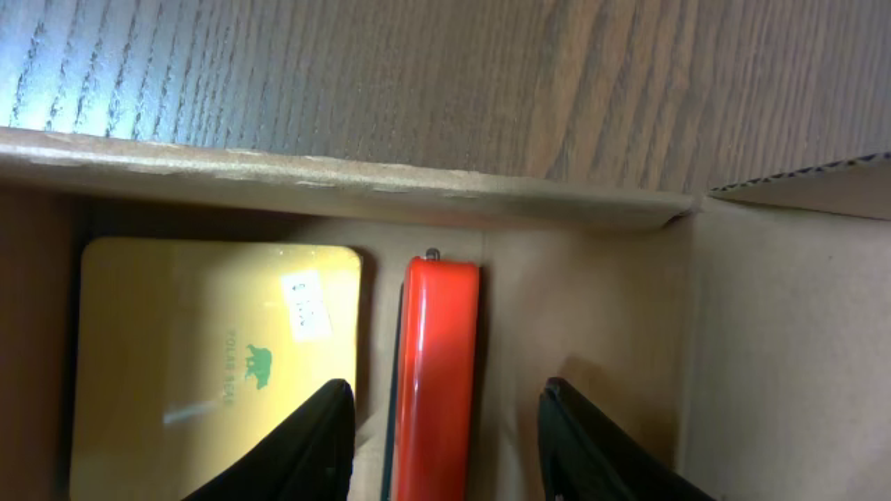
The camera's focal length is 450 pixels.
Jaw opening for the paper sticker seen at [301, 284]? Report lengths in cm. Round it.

approx. 1 cm

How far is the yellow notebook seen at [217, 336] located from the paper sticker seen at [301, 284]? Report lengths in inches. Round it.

approx. 1 in

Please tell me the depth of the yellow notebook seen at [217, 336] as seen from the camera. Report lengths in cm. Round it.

approx. 14 cm

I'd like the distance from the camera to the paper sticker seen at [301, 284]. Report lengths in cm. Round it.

approx. 15 cm

